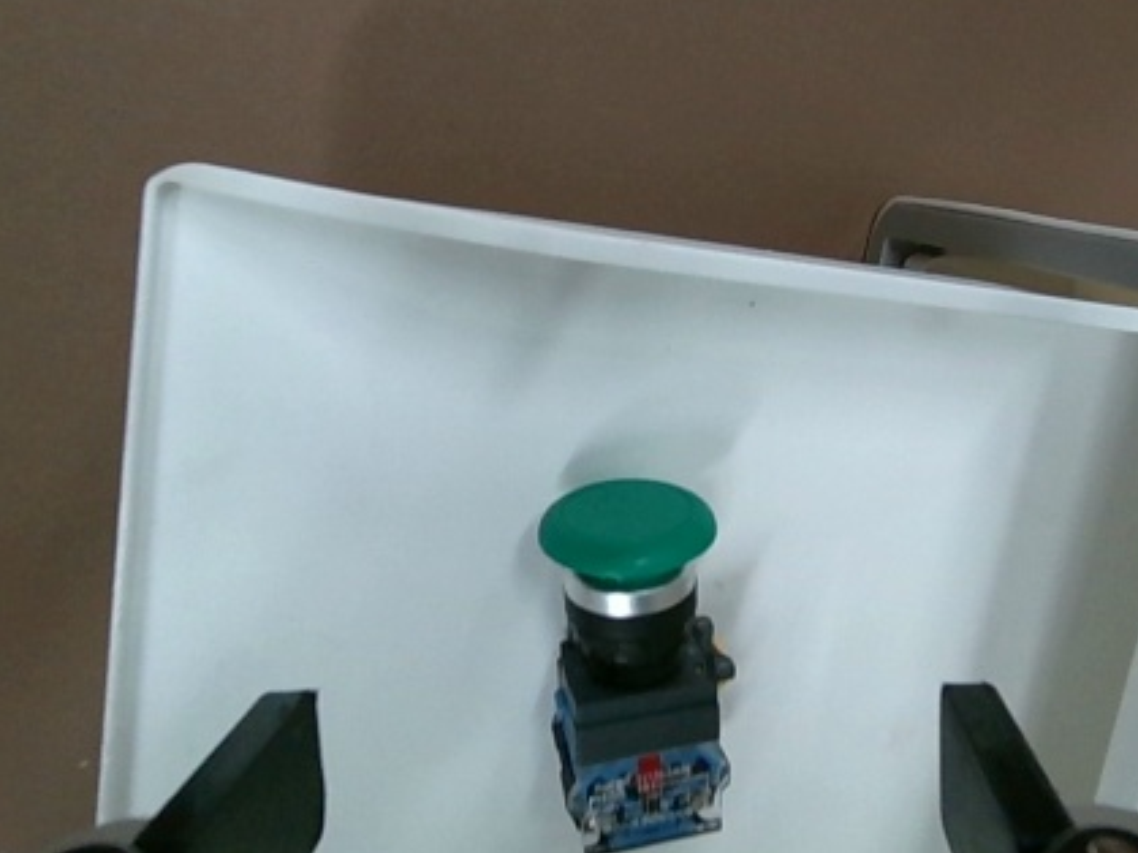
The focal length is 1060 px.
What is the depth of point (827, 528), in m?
0.268
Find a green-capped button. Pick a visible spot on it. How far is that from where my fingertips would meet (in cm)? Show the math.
Where the fingertips would meet: pixel (629, 704), depth ≈ 16.4 cm
Green-capped button: pixel (617, 533), depth ≈ 22.4 cm
Ahead = object depth - fingertip depth = 22.4 - 16.4 = 6.0 cm
Right of the fingertips ≈ -0.7 cm
Down from the fingertips ≈ -1.5 cm
Distance = √(ahead² + right² + down²) = √(6.0² + (-0.7)² + (-1.5)²) = 6.2 cm
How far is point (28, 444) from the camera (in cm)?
28.3
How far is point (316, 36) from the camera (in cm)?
28.0
